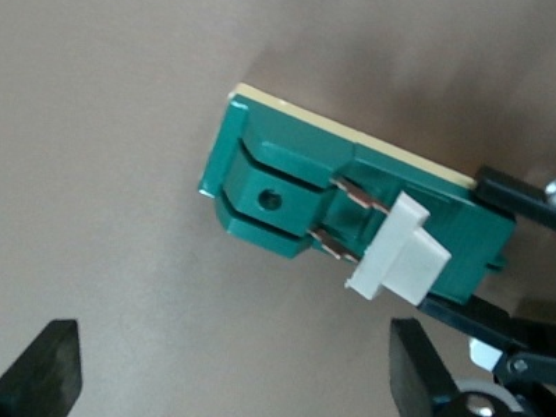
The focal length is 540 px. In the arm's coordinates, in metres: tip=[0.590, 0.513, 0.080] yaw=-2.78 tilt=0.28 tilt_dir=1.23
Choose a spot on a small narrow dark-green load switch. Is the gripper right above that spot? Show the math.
Small narrow dark-green load switch: at (297, 180)
Spot straight below the gripper: (277, 212)
Error right in the picture ≈ 0.014 m
Error up in the picture ≈ 0.034 m
Picture right, in the arm's axes = (cos(yaw), sin(yaw)) = (cos(-2.78), sin(-2.78)) = (-0.935, -0.354)
Picture up, in the arm's axes = (-sin(yaw), cos(yaw)) = (0.354, -0.935)
Move = error right × picture right + error up × picture up = 0.014 × (-0.935, -0.354) + 0.034 × (0.354, -0.935) = (-0.001, -0.037) m
New position = tip + move = (0.590, 0.513) + (-0.001, -0.037) = (0.589, 0.476) m
Length of the move = √((-0.001)² + (-0.037)²) = 0.037 m
Lined up (within 0.02 m)? 0.037 ≥ 0.02, so no
